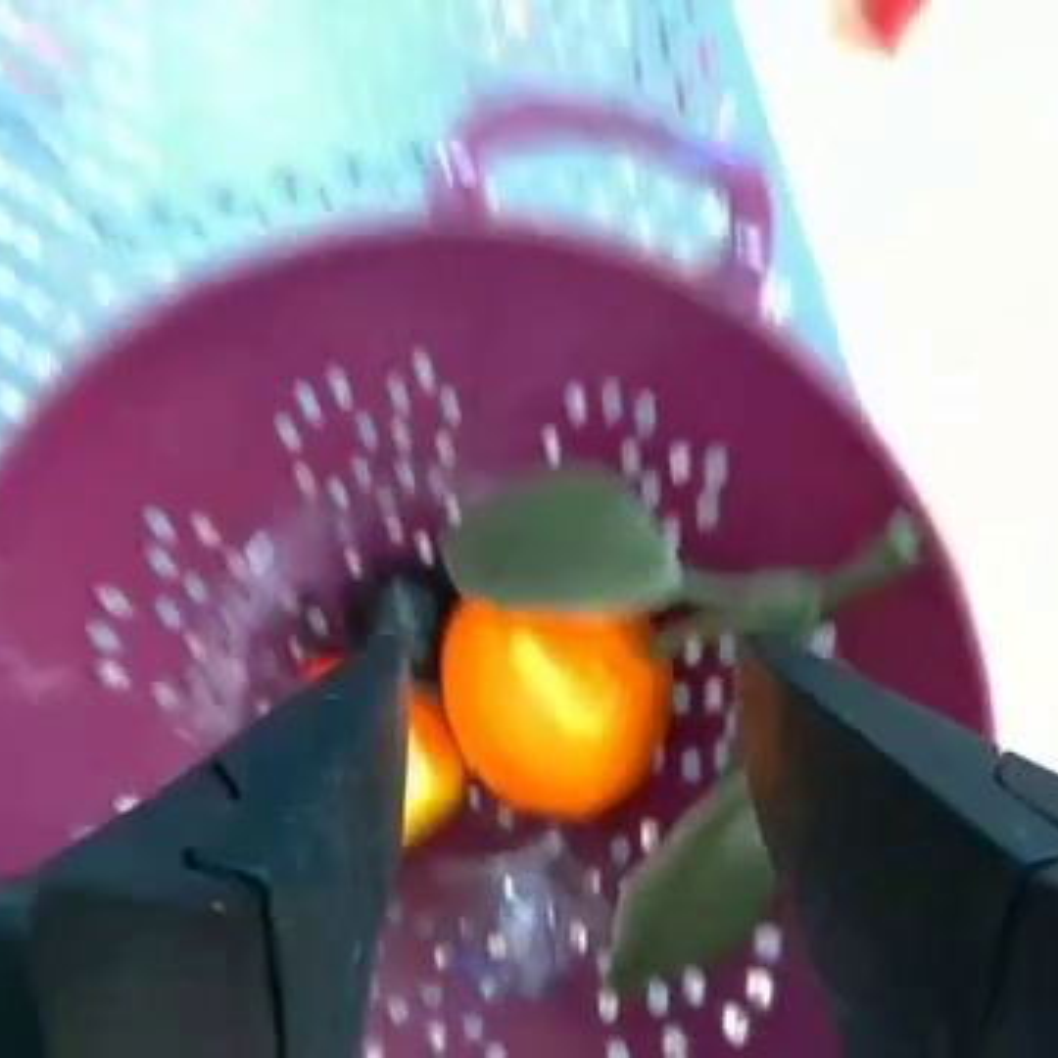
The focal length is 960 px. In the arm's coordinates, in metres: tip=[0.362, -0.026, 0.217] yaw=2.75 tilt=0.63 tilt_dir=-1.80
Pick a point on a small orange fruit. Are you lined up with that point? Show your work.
Small orange fruit: pixel (556, 680)
Where the gripper would land if lowered straight down: (606, 717)
Offset right in the image: about -0.008 m
Offset up in the image: about 0.005 m
Image right, in the arm's axes = (cos(yaw), sin(yaw)) = (cos(2.75), sin(2.75)) = (-0.924, 0.382)
Image up, in the arm's axes = (-sin(yaw), cos(yaw)) = (-0.382, -0.924)
Move = offset right * image right + offset up * image up = -0.008 * (-0.924, 0.382) + 0.005 * (-0.382, -0.924) = (0.005, -0.008) m
Goal = tip + move = (0.362, -0.026) + (0.005, -0.008) = (0.367, -0.034) m
Length of the move = sqrt(0.005^2 + (-0.008)^2) = 0.009 m
Lined up (within 0.02 m)? 0.009 < 0.02, so yes
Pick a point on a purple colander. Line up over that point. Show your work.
Purple colander: pixel (139, 618)
Where the gripper would land if lowered straight down: (606, 717)
Offset right in the image: about -0.080 m
Offset up in the image: about 0.017 m
Image right, in the arm's axes = (cos(yaw), sin(yaw)) = (cos(2.75), sin(2.75)) = (-0.924, 0.382)
Image up, in the arm's axes = (-sin(yaw), cos(yaw)) = (-0.382, -0.924)
Move = offset right * image right + offset up * image up = -0.080 * (-0.924, 0.382) + 0.017 * (-0.382, -0.924) = (0.067, -0.046) m
Goal = tip + move = (0.362, -0.026) + (0.067, -0.046) = (0.429, -0.072) m
Length of the move = sqrt(0.067^2 + (-0.046)^2) = 0.081 m
Lined up before moving (within 0.02 m)? 0.081 >= 0.02, so no
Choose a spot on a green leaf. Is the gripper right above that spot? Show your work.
Green leaf: pixel (556, 545)
Where the gripper would land if lowered straight down: (606, 717)
Offset right in the image: about -0.007 m
Offset up in the image: about 0.028 m
Image right, in the arm's axes = (cos(yaw), sin(yaw)) = (cos(2.75), sin(2.75)) = (-0.924, 0.382)
Image up, in the arm's axes = (-sin(yaw), cos(yaw)) = (-0.382, -0.924)
Move = offset right * image right + offset up * image up = -0.007 * (-0.924, 0.382) + 0.028 * (-0.382, -0.924) = (-0.004, -0.029) m
Goal = tip + move = (0.362, -0.026) + (-0.004, -0.029) = (0.358, -0.055) m
Length of the move = sqrt((-0.004)^2 + (-0.029)^2) = 0.029 m
Lined up (within 0.02 m)? 0.029 >= 0.02, so no
